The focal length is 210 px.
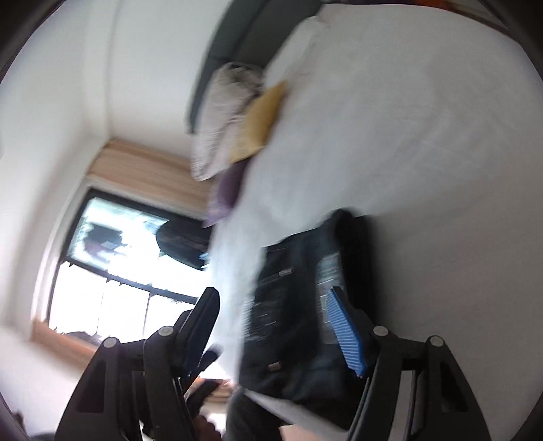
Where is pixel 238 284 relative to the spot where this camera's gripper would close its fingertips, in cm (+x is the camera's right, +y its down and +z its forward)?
(-9.6, 12.1, 48.8)

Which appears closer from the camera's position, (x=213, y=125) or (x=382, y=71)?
(x=382, y=71)

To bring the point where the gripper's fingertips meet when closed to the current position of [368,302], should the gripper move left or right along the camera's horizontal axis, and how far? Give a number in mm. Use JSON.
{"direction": "right", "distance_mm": 92}

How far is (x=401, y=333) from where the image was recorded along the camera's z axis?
13.7 centimetres

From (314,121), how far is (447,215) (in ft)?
1.456

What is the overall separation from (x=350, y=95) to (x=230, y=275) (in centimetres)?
67.5

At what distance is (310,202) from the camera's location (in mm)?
371

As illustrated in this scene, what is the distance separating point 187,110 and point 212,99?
1140 millimetres

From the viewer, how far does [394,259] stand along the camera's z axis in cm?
17.2

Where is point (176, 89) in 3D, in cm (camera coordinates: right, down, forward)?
(-119.9, -185.6, 200.6)

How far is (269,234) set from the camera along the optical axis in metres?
0.505

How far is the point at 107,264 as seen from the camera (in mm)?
2466

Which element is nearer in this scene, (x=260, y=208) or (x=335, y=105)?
(x=335, y=105)

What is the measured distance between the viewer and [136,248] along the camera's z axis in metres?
2.776

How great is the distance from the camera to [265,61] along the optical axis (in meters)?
1.461

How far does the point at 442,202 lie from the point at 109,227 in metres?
3.693

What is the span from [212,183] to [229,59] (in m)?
1.906

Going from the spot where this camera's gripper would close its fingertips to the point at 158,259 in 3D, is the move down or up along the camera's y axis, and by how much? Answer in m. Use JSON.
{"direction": "down", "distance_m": 0.366}

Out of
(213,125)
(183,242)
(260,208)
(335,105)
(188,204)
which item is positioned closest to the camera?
(335,105)

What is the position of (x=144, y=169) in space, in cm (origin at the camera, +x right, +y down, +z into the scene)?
(-194.8, -98.5, 268.2)

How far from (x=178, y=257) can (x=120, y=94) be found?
2628 mm

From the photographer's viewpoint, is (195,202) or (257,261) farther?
(195,202)

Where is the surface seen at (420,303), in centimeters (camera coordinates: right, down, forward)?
(12.3, 5.7, 13.0)

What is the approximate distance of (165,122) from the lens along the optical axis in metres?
2.485

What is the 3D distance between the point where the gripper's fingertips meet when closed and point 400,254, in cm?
12.7

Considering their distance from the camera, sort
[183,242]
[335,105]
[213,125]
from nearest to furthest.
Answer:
[335,105] → [213,125] → [183,242]

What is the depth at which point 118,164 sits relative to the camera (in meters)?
2.498
